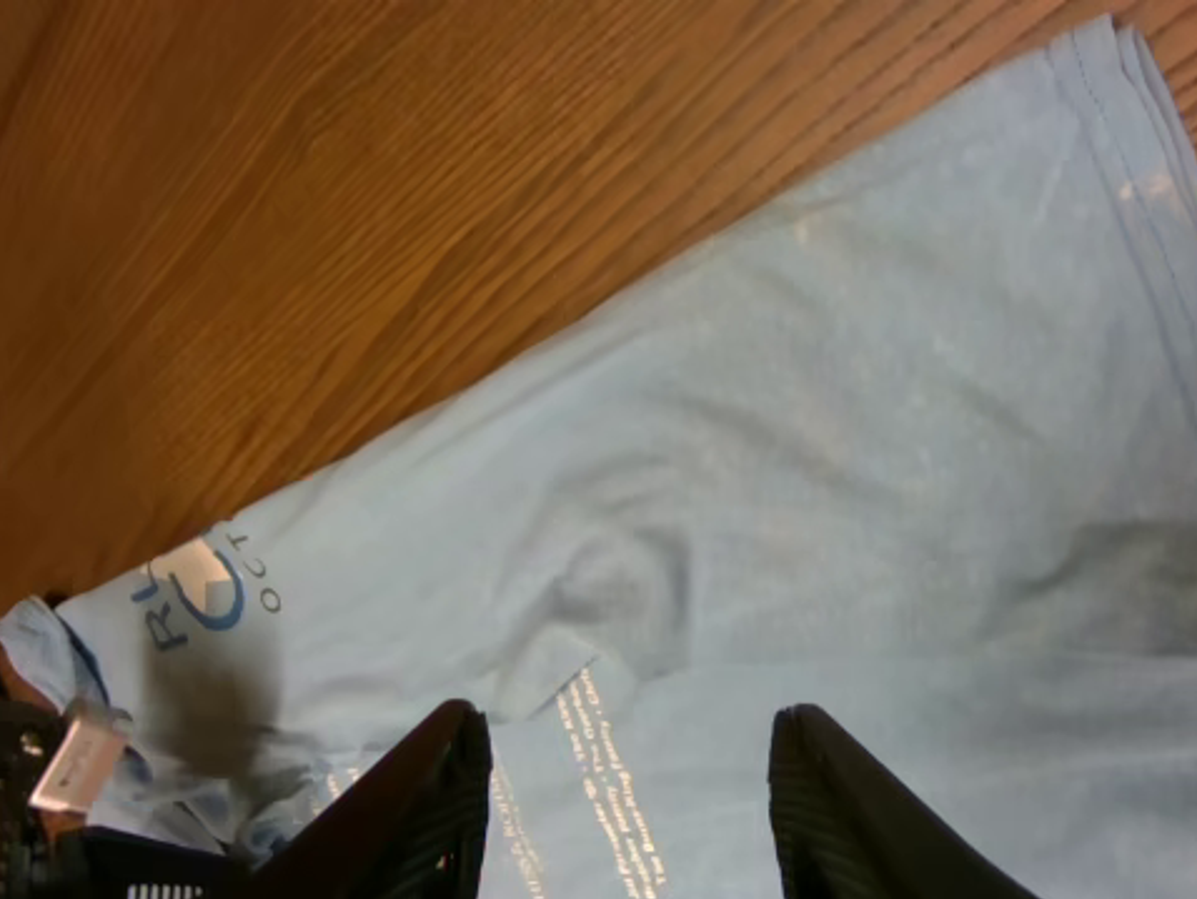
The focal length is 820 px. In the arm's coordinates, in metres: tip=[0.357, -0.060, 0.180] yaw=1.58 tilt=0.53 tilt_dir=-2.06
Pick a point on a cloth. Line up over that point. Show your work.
Cloth: at (887, 484)
Where the gripper would land: (900, 462)
Offset right in the picture: about -0.003 m
Offset up in the picture: about -0.008 m
Picture right, in the arm's axes = (cos(yaw), sin(yaw)) = (cos(1.58), sin(1.58)) = (-0.009, 1.000)
Picture up, in the arm's axes = (-sin(yaw), cos(yaw)) = (-1.000, -0.009)
Move = offset right * picture right + offset up * picture up = -0.003 * (-0.009, 1.000) + (-0.008) * (-1.000, -0.009) = (0.008, -0.003) m
Target = tip + move = (0.357, -0.060) + (0.008, -0.003) = (0.365, -0.063) m
Length of the move = sqrt(0.008^2 + (-0.003)^2) = 0.009 m
Already lined up (within 0.02 m)? 0.009 < 0.02, so yes
